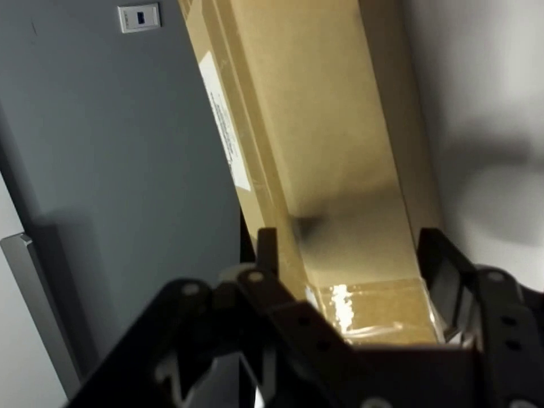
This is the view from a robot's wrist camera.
In terms of distance to the camera, which is greater: the surface at (481, 37) or the surface at (400, 373)? Answer: The surface at (481, 37).
What's the camera depth reading for the surface at (390, 304)? Answer: 17.4cm.
I'm wondering how far the surface at (170, 319) is from the surface at (526, 90). Answer: 14.9cm.
distance the surface at (417, 297) and the surface at (400, 373) Answer: 8.6cm.
Estimate how far the surface at (390, 304) lies from the surface at (492, 371) in the physical scene. Answer: 9.7cm.
